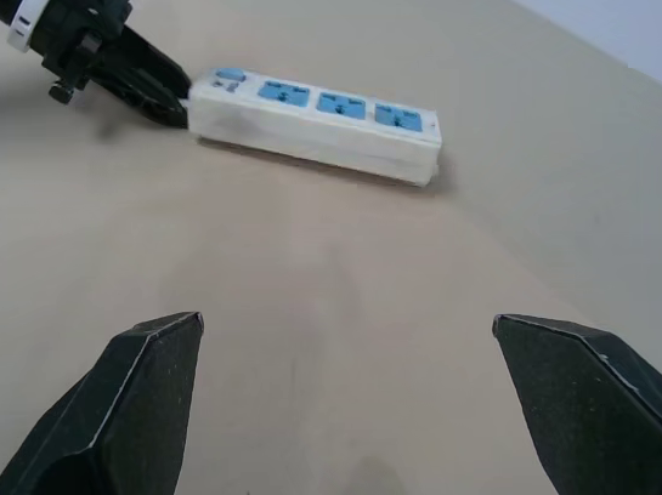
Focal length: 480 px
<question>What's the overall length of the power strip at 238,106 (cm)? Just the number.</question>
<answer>17.7</answer>
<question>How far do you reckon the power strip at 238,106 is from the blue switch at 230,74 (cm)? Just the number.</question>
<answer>3.5</answer>
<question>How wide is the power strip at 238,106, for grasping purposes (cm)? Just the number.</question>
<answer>5.3</answer>
